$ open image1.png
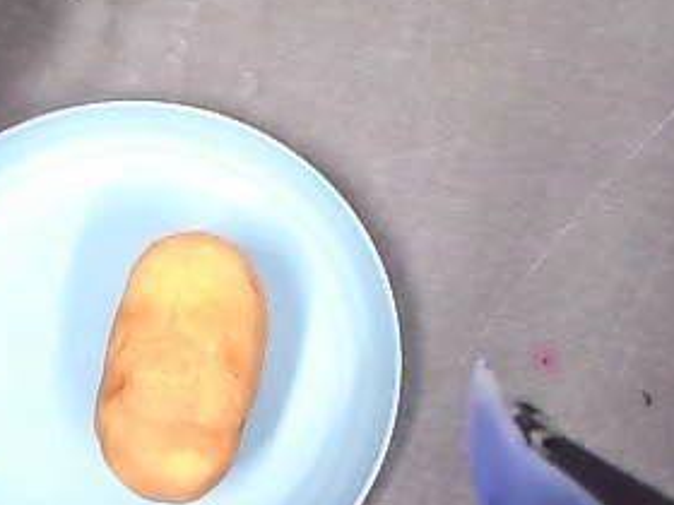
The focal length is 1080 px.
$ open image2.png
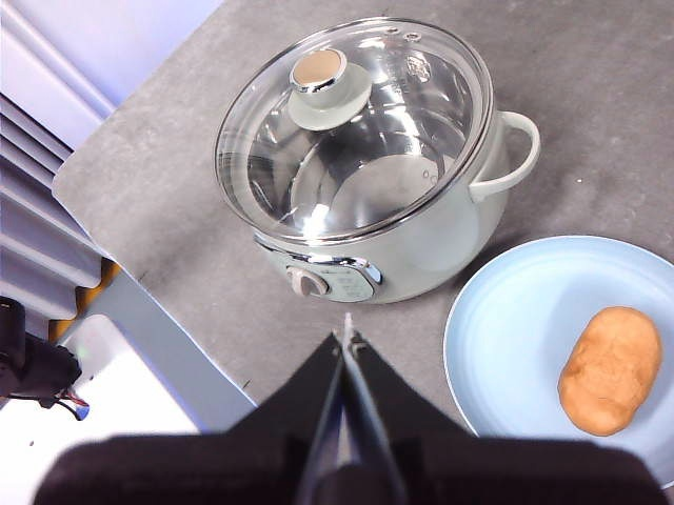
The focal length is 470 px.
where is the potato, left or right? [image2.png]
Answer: Right.
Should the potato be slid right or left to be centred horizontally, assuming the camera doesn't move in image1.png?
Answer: Right.
